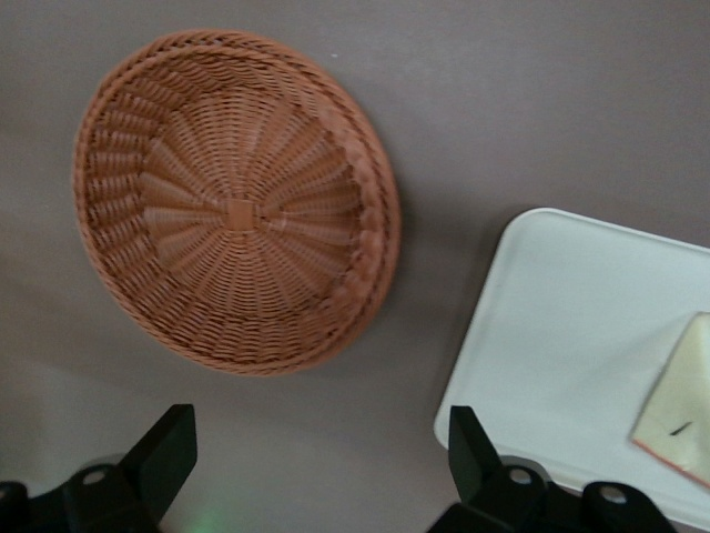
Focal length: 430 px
Depth reading at the basket @ column 233, row 200 in centimeters? A rough figure will do. Digits only. Write "not visible" for anything that's not in the picture.
40
depth of point column 77, row 19
I need it in centimeters. A rough figure will do. Digits only.
39
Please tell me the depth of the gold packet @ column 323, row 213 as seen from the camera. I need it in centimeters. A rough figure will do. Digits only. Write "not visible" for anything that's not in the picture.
not visible
